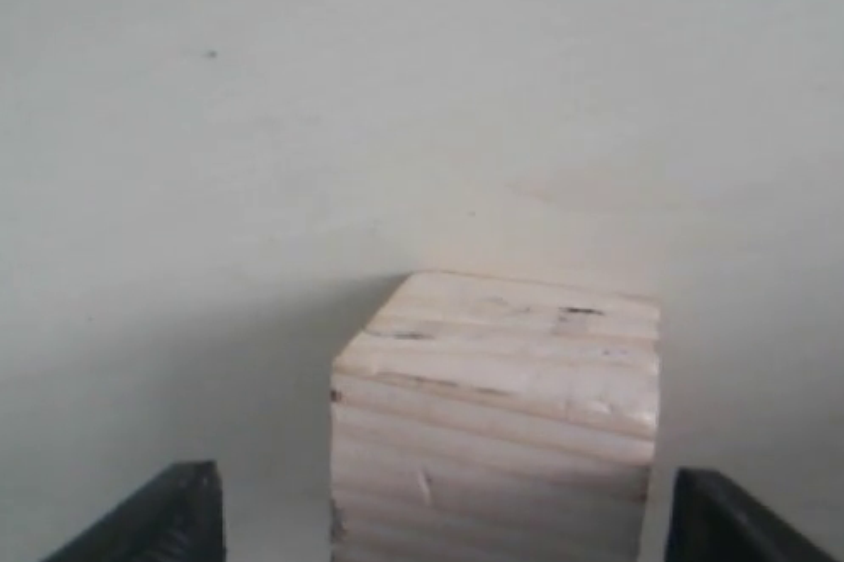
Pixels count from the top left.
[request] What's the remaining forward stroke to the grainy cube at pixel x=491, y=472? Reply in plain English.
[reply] The forward distance from the fingertips along the gripper's axis to the grainy cube at pixel x=491, y=472 is 12 millimetres.
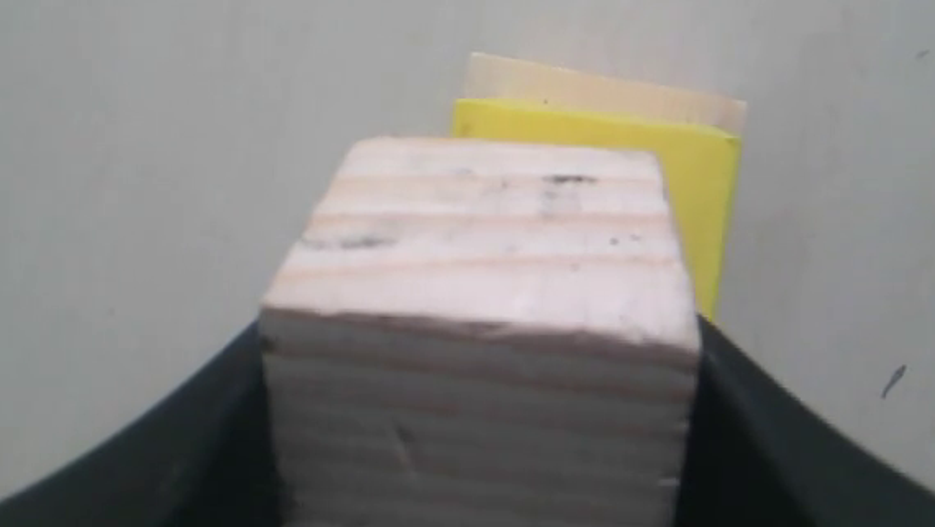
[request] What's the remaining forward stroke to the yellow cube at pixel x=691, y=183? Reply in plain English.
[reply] The forward distance from the fingertips along the gripper's axis to the yellow cube at pixel x=691, y=183 is 52 millimetres.
